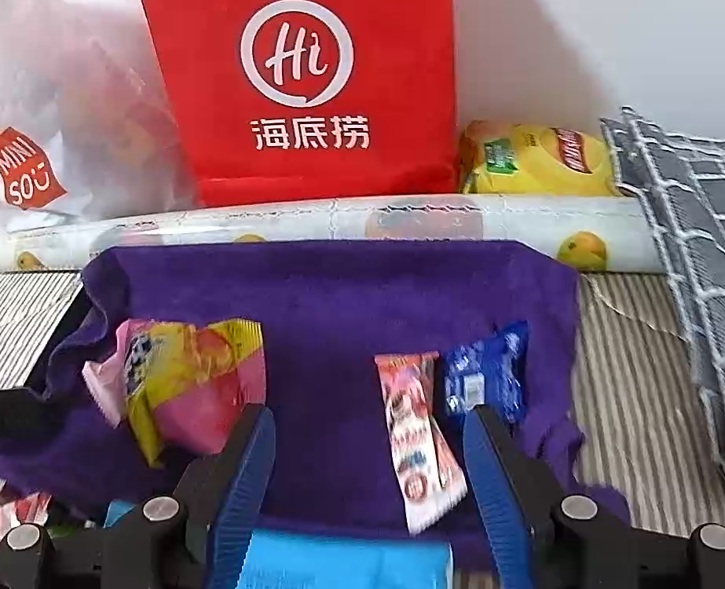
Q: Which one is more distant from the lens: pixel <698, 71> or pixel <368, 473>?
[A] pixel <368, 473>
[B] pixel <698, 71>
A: B
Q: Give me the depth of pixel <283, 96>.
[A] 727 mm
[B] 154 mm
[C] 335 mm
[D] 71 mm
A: C
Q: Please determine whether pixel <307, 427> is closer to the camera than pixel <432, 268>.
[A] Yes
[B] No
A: A
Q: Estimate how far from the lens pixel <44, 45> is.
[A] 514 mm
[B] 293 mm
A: B
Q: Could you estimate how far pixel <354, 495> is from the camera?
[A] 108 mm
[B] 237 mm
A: B
